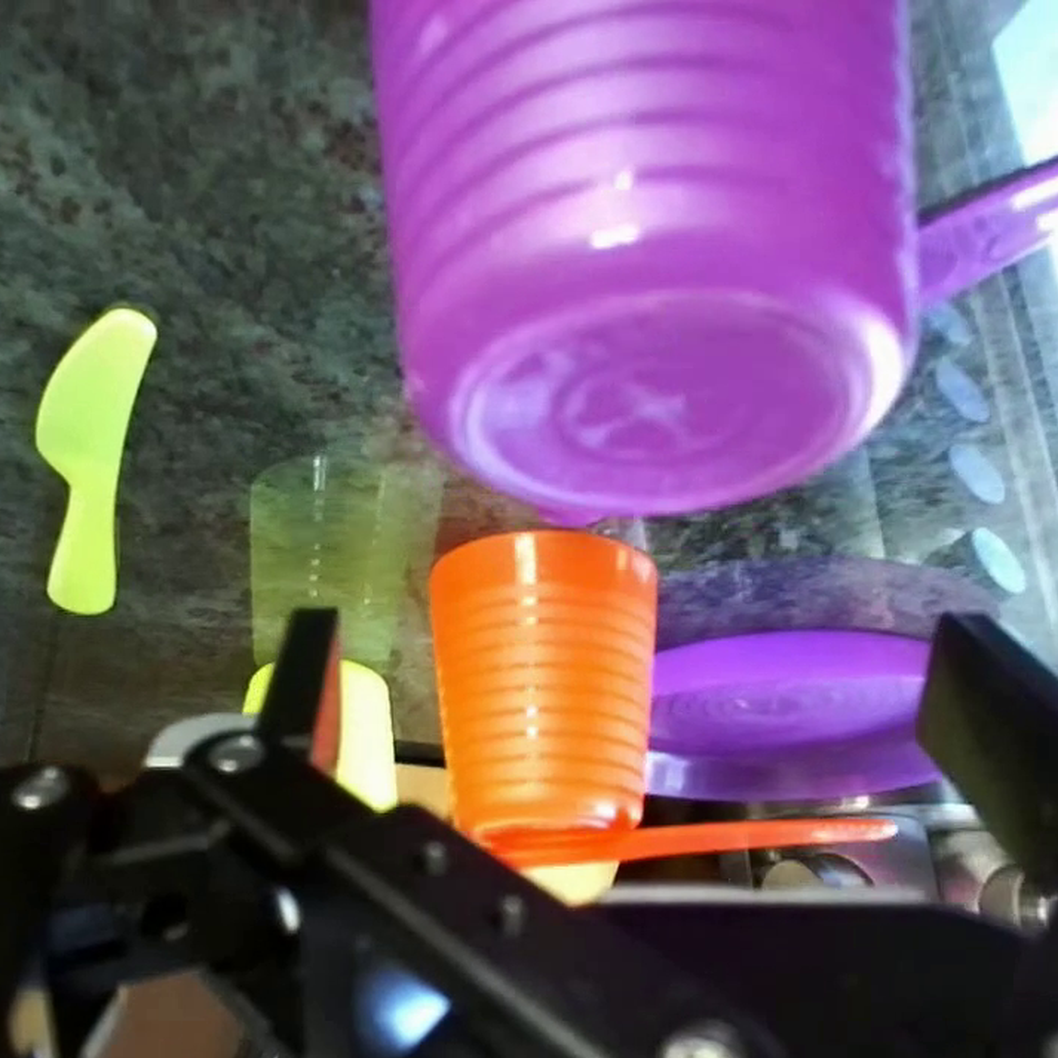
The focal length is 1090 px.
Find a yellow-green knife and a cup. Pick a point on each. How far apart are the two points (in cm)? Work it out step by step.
Yellow-green knife: at (85, 460), depth: about 30.3 cm
Cup: at (641, 221), depth: about 10.3 cm
Difference across the image: about 11.6 cm
Depth difference = 30.3 - 10.3 = 20.0 cm
Distance = sqrt(difference across the image^2 + depth difference^2) = sqrt(11.6^2 + 20.0^2) = 23.1 cm
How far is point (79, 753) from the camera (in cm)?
59.3
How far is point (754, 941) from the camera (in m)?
0.090
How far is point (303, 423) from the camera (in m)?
0.285
